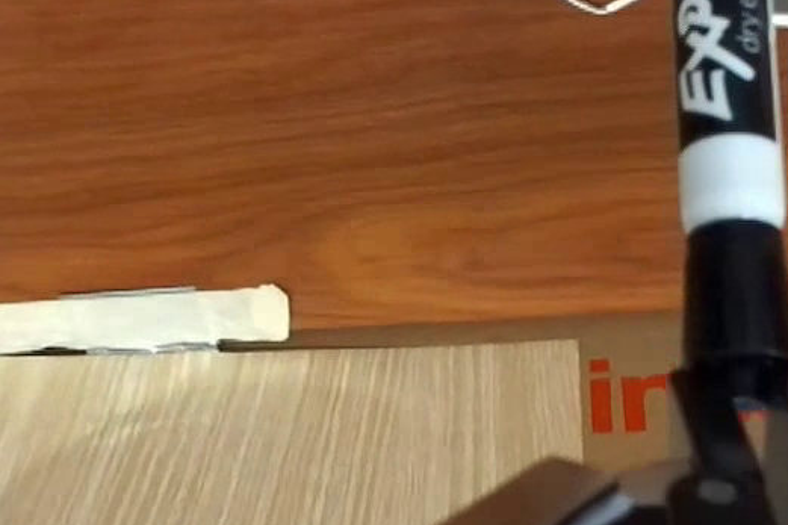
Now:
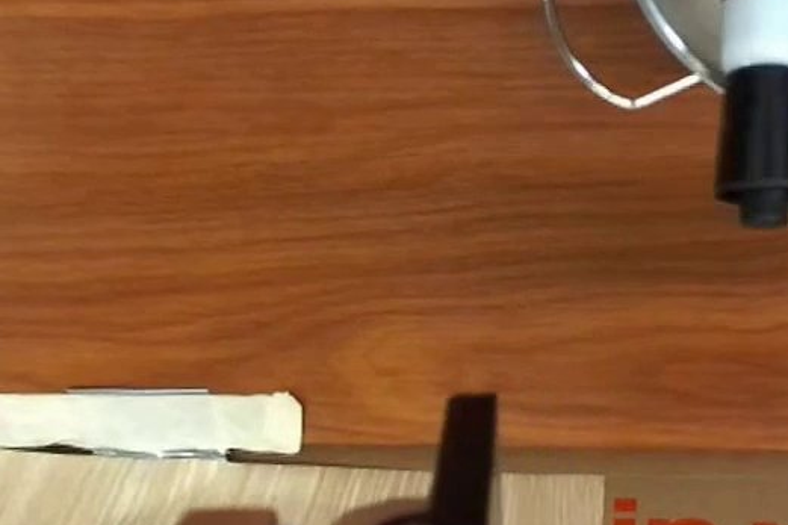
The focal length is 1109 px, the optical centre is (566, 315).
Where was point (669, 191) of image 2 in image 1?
[631, 74]
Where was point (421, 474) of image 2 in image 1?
[407, 353]
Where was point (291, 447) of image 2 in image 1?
[279, 334]
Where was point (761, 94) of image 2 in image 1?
moved
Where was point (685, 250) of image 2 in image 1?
[647, 128]
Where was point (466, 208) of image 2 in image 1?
[436, 100]
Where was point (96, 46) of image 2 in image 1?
out of view
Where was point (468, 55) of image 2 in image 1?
out of view
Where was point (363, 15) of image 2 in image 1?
out of view
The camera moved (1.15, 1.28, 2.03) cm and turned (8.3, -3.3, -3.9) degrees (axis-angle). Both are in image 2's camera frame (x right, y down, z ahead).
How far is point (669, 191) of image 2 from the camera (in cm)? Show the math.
Match in image 1: (631, 74)
Lens distortion: small
Without the rotation = (631, 74) rotated by (-8.3, 3.3, 3.9) degrees = (704, 244)
Parallax in y = 244 − 191 = 53 px
Pixels from centre = 244 − 315 = -71 px
Depth = (focal length × move down − pixels from centre × move ahead) ÷ parallax = (1109 × 1.28 − (-71) × 2.03) ÷ 53 = (1419.52 − (-144.13)) ÷ 53 = 1563.65 ÷ 53 = 29.5 cm
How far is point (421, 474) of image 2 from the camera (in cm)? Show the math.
Match in image 1: (407, 353)
Lens distortion: small
Without the rotation = (407, 353) rotated by (-8.3, 3.3, 3.9) degrees = (462, 506)
Parallax in x = 462 − 421 = 41 px
Pixels from centre = 462 − 566 = -104 px
Depth = (focal length × move right − pixels from centre × move ahead) ÷ parallax = (1109 × 1.15 − (-104) × 2.03) ÷ 41 = (1275.35 − (-211.12)) ÷ 41 = 1486.47 ÷ 41 = 36.3 cm
